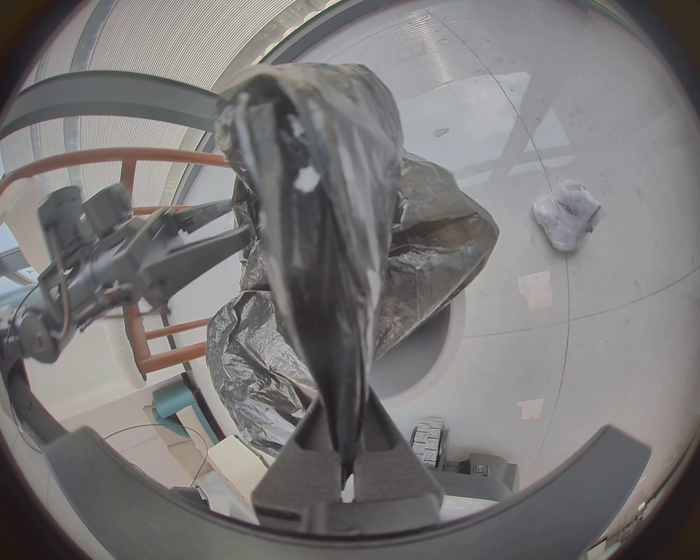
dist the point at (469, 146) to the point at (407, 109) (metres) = 0.15
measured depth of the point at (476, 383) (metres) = 0.32
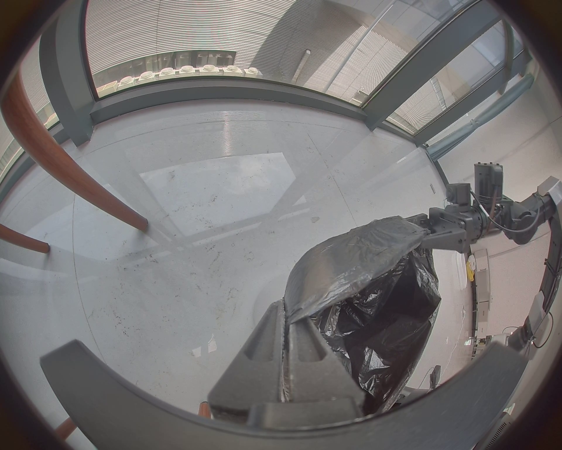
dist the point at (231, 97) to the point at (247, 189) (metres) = 0.42
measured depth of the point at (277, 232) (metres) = 0.38
